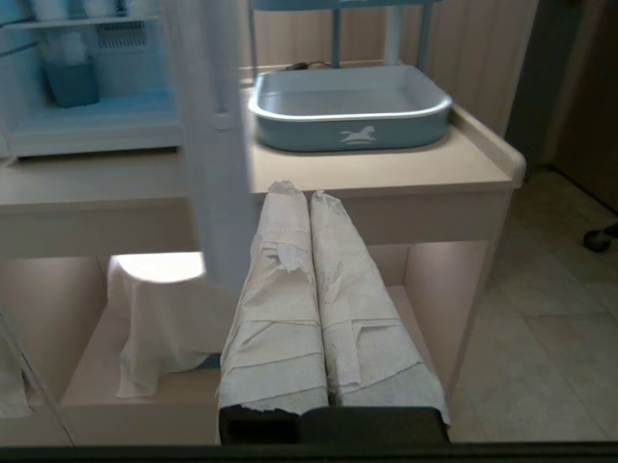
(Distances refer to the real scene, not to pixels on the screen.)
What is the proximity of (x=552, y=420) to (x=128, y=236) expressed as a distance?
130.9 centimetres

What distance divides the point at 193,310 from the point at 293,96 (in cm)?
51.5

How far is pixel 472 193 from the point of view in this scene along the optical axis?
608mm

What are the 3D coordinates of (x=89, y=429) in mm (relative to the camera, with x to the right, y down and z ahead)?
(-488, 443, 887)

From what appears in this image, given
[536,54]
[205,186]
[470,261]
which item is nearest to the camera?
[205,186]

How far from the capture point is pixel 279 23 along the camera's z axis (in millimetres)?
1072

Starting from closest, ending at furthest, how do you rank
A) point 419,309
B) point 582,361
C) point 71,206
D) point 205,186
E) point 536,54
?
1. point 205,186
2. point 71,206
3. point 419,309
4. point 582,361
5. point 536,54

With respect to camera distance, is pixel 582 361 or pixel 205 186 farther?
pixel 582 361

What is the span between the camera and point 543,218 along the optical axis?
6.934 feet

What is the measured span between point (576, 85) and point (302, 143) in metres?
2.330

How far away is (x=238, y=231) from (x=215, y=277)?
0.049 meters

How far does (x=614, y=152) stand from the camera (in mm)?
2172

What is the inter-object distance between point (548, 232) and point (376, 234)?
1701 mm

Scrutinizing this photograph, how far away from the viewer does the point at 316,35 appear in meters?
1.099

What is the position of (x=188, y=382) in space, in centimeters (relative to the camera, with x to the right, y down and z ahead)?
(-26.2, 32.8, 88.7)

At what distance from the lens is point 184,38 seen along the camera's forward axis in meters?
0.257

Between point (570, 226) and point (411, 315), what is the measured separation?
1393mm

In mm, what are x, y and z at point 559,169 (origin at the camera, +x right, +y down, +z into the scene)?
(1443, -360, 2565)

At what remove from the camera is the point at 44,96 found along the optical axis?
0.737 metres

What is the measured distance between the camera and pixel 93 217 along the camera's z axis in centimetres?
58.3

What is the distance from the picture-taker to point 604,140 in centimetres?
222.6

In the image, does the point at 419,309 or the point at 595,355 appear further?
the point at 595,355

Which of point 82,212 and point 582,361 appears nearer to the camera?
point 82,212
